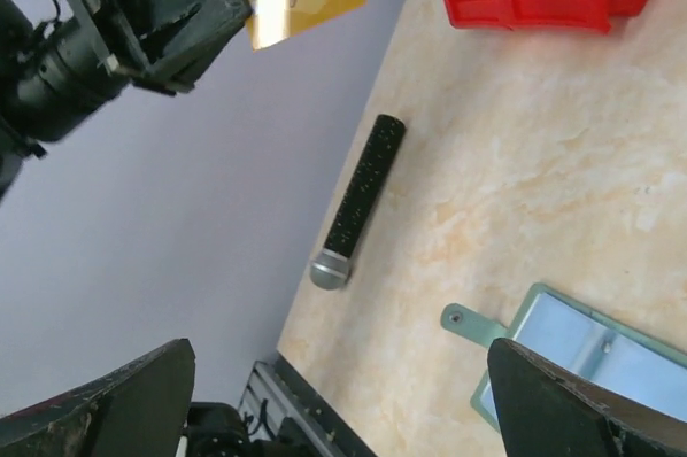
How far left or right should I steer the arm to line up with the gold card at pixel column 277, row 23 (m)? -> Left: 0.048 m.
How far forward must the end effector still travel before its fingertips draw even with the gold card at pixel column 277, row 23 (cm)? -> 26.9 cm.
